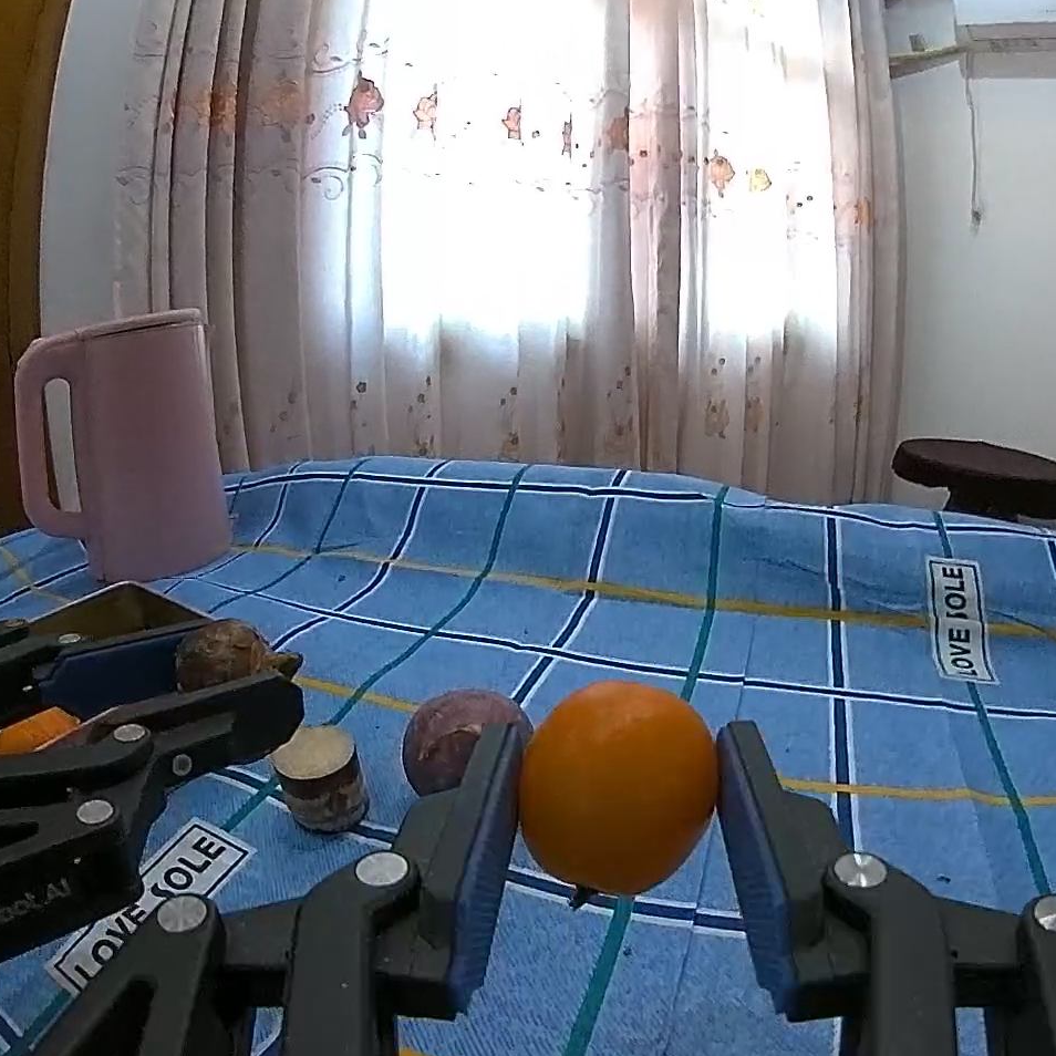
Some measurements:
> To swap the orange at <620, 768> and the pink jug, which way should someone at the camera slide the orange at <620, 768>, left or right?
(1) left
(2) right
(1)
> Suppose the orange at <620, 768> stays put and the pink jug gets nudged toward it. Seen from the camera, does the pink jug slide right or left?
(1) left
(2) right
(2)
